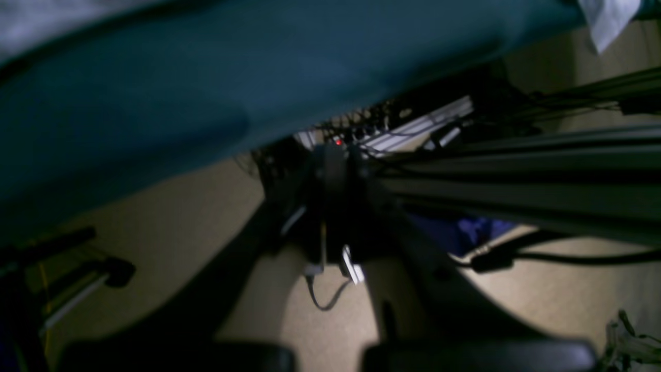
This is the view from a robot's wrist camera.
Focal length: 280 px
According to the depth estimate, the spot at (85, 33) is 5.0 inches from the camera.
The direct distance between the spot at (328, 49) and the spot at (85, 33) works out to 4.6 inches.
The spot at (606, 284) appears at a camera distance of 57.9 inches.
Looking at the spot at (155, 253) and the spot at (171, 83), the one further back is the spot at (155, 253).
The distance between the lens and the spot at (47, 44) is 4.8 inches.
